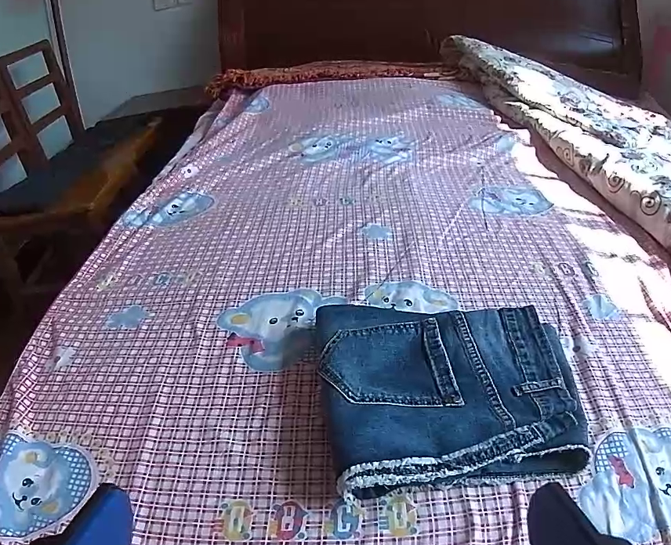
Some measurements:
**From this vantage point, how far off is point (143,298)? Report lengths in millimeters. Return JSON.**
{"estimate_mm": 644}

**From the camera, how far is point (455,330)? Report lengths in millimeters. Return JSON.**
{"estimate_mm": 512}

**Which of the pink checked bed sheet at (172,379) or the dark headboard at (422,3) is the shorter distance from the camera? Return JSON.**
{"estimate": "pink checked bed sheet"}

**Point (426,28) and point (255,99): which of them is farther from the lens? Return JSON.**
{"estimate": "point (426,28)"}

